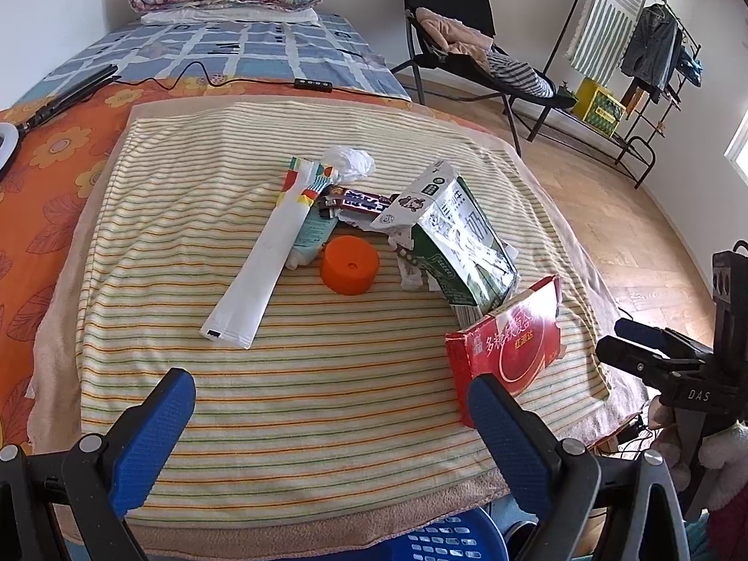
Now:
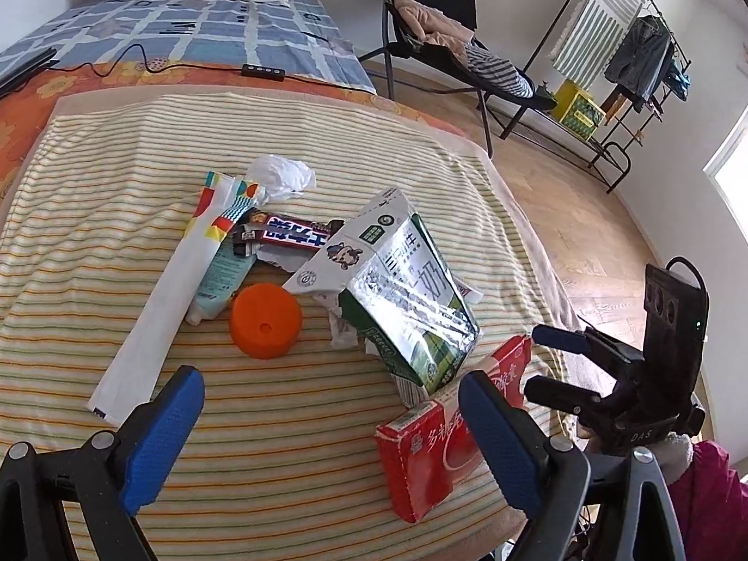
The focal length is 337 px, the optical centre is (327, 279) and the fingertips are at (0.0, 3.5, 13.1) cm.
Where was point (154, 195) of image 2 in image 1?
[244, 177]
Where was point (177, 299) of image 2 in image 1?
[280, 245]
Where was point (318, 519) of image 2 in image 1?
[398, 427]
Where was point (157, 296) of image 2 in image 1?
[262, 243]
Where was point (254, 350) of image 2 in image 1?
[343, 285]
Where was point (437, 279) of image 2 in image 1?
[480, 225]
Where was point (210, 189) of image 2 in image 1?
[293, 171]
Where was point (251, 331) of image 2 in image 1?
[341, 267]
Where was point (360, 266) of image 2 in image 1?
[424, 209]
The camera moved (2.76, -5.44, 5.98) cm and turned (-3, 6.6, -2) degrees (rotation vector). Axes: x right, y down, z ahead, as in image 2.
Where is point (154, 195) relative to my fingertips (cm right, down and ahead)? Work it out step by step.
Same point in image 1: (244, 177)
Lens distortion: too large to triangulate
Estimated depth ≈ 25.3 cm
Right of the camera ≈ -14.7 cm
Down from the camera ≈ -7.1 cm
From the fingertips = (right, down, depth) − fingertips = (-14.7, -7.1, 25.3) − (0.0, 3.5, 13.1) = (-14.7, -10.6, 12.2) cm
Between the fingers? no
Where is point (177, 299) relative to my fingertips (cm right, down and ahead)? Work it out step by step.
Same point in image 1: (280, 245)
Lens distortion: small
With the camera's turn undone = (280, 245) rotated by (3, -6.6, 2) degrees = (241, 224)
Disparity in y = 224 − 299 = -75 px
Pixels from centre = 224 − 279 = -55 px
Depth = (focal length × move down − pixels from centre × move ahead) / disparity = (337 × (-5.44) − (-55) × 5.98) / (-75) = (-1833.28 − (-328.9)) / (-75) = -1504.38 / (-75) = 20.1 cm
Right of the camera ≈ -9.6 cm
Down from the camera ≈ 1.3 cm
From the fingertips = (right, down, depth) − fingertips = (-9.6, 1.3, 20.1) − (0.0, 3.5, 13.1) = (-9.6, -2.2, 7.0) cm
Between the fingers? no
